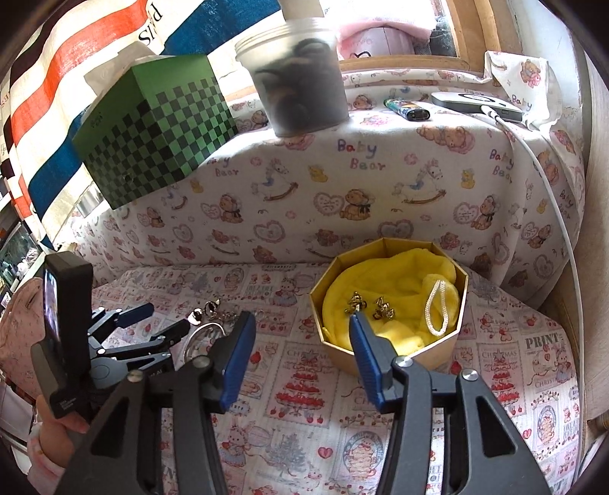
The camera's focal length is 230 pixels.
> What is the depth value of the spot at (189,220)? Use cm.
26.6 cm.
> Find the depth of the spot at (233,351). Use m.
0.084 m.
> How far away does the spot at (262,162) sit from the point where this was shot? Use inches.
7.6 in.
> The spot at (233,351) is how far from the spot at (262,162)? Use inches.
6.4 in.
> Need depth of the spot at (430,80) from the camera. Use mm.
179 mm.
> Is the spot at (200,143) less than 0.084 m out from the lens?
No.
